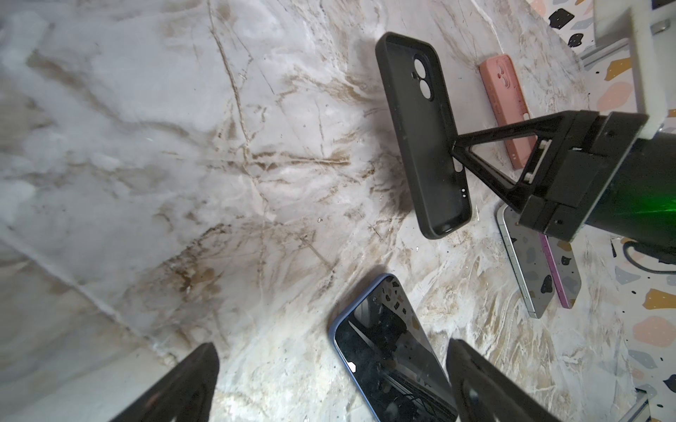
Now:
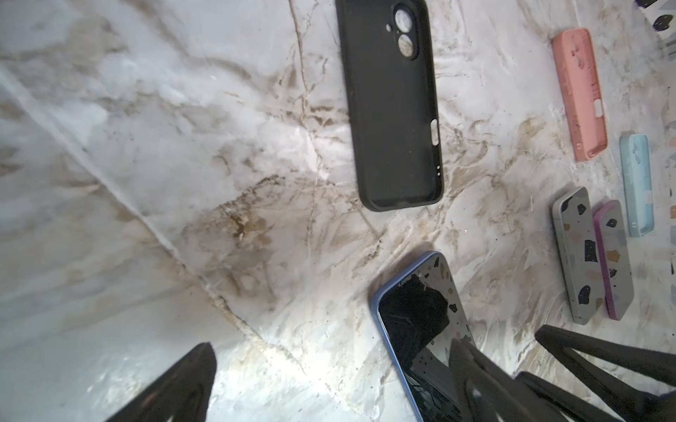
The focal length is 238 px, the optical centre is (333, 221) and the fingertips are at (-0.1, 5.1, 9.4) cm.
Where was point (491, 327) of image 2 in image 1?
[452, 335]
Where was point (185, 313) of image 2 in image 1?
[132, 377]
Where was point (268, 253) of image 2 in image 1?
[218, 302]
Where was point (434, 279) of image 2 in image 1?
[390, 300]
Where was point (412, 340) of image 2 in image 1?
[372, 363]
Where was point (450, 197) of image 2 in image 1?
[398, 219]
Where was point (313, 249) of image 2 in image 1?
[265, 290]
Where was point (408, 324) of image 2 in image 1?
[368, 348]
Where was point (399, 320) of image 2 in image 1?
[358, 346]
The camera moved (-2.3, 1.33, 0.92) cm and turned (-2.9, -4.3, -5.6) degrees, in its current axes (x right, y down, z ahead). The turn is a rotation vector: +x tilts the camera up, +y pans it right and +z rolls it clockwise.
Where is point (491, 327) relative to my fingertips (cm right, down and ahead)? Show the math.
In image 1: (452, 335)
Lens distortion: small
Without the rotation = (452, 335) rotated by (2.9, 4.3, 5.6) degrees = (460, 337)
Shift in x = 460 - 491 = -31 px
Pixels from centre = 460 - 333 = 127 px
Depth = (focal length × move right - pixels from centre × move ahead) / shift = (238 × (-2.3) - 127 × 0.92) / (-31) = (-547.4 - 116.84) / (-31) = -664.24 / (-31) = 21.4 cm
Right of the camera ≈ 14.3 cm
Down from the camera ≈ 8.9 cm
Offset = (right, down, depth) - fingertips = (14.3, 8.9, 21.4) - (-0.1, 5.1, 9.4) = (14.4, 3.8, 12.0) cm
Is that point where the fingertips would close? no
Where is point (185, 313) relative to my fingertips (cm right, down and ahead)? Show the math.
In image 1: (132, 377)
Lens distortion: small
Without the rotation = (132, 377) rotated by (2.9, 4.3, 5.6) degrees = (154, 334)
Shift in x = 154 - 185 = -31 px
Pixels from centre = 154 - 333 = -179 px
Depth = (focal length × move right - pixels from centre × move ahead) / shift = (238 × (-2.3) - (-179) × 0.92) / (-31) = (-547.4 - (-164.68)) / (-31) = -382.72 / (-31) = 12.3 cm
Right of the camera ≈ -7.6 cm
Down from the camera ≈ 4.4 cm
Offset = (right, down, depth) - fingertips = (-7.6, 4.4, 12.3) - (-0.1, 5.1, 9.4) = (-7.5, -0.7, 2.9) cm
Is that point where the fingertips would close? no
